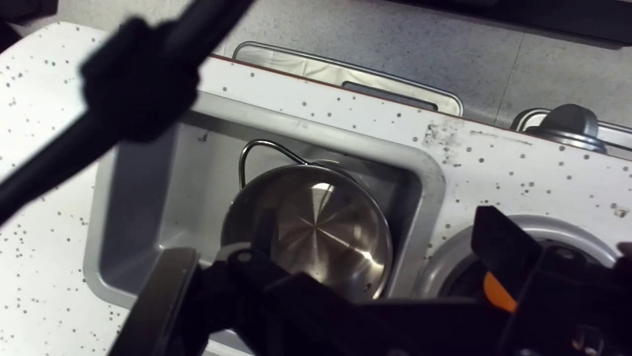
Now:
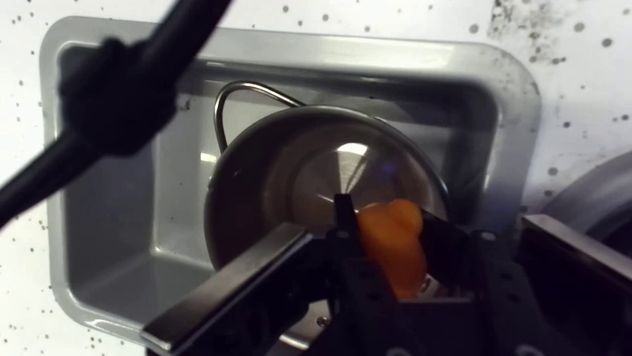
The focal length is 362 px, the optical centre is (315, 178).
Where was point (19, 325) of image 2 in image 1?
[41, 298]
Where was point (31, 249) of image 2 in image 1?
[68, 239]
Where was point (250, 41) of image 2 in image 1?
[278, 120]
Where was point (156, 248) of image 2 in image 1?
[159, 245]
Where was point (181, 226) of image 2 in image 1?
[183, 229]
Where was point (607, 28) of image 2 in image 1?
[482, 152]
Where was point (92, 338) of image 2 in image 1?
[111, 312]
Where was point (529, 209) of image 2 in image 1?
[433, 246]
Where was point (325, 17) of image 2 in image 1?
[329, 114]
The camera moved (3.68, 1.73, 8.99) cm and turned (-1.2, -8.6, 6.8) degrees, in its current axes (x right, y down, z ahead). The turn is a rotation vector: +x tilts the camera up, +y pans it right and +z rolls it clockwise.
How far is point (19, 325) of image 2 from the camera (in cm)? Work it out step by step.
Match in image 1: (41, 298)
Lens distortion: small
Without the rotation = (41, 298) rotated by (1.2, 8.6, -6.8) degrees = (133, 305)
Parallax in x = 133 − 19 = 114 px
Pixels from centre = 133 − 315 = -182 px
Depth = (focal length × move right − pixels from centre × move ahead) / parallax = (362 × 3.68 − (-182) × 8.99) / 114 = (1332.16 − (-1636.18)) / 114 = 2968.34 / 114 = 26.0 cm
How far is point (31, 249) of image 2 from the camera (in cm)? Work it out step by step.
Match in image 1: (68, 239)
Lens distortion: small
Without the rotation = (68, 239) rotated by (1.2, 8.6, -6.8) degrees = (149, 250)
Parallax in x = 149 − 31 = 118 px
Pixels from centre = 149 − 315 = -166 px
Depth = (focal length × move right − pixels from centre × move ahead) / parallax = (362 × 3.68 − (-166) × 8.99) / 118 = (1332.16 − (-1492.34)) / 118 = 2824.5 / 118 = 23.9 cm
